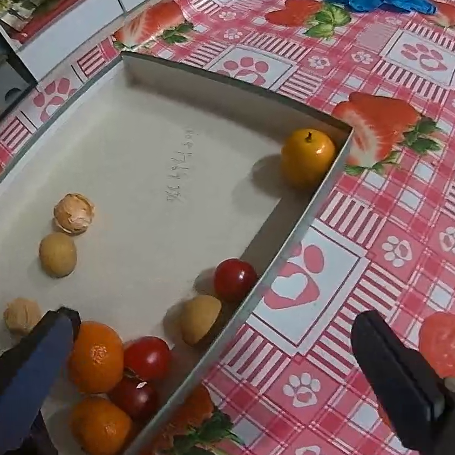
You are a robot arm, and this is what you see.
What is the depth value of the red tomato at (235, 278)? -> 0.163 m
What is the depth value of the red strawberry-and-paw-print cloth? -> 0.161 m
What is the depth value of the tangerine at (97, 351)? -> 0.147 m
